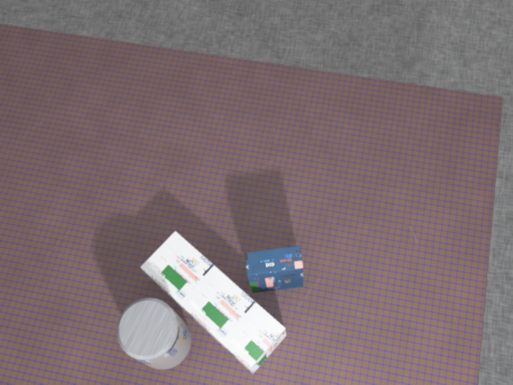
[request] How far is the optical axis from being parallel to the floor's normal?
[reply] Approx. 22°.
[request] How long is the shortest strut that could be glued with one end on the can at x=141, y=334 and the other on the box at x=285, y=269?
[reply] Approx. 0.099 m.
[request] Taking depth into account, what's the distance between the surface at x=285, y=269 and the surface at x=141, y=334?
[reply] Approx. 0.190 m.
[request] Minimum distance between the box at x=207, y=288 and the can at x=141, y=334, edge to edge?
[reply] Approx. 0.011 m.
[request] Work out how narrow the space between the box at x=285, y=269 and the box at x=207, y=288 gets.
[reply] Approx. 0.013 m.
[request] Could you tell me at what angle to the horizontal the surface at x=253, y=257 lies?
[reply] Approx. 0°.
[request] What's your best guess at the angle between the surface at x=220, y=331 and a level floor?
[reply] Approx. 0°.
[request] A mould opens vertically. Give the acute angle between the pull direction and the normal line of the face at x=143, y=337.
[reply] Approx. 0°.
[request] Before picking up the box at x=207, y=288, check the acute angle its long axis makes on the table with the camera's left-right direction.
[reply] Approx. 42°.
